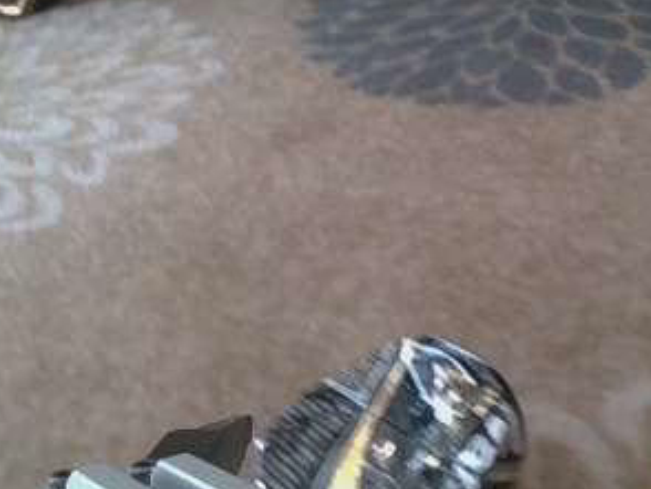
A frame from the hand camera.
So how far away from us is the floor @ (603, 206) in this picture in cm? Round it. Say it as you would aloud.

forty-four centimetres

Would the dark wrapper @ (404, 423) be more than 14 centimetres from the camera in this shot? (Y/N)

Y

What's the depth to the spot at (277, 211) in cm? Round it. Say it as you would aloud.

fifty centimetres

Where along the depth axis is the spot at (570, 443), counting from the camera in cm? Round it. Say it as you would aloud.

thirty-three centimetres

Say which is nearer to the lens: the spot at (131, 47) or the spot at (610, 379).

the spot at (610, 379)

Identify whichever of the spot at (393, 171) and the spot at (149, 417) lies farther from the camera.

the spot at (393, 171)

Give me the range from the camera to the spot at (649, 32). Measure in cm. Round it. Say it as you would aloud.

fifty-eight centimetres

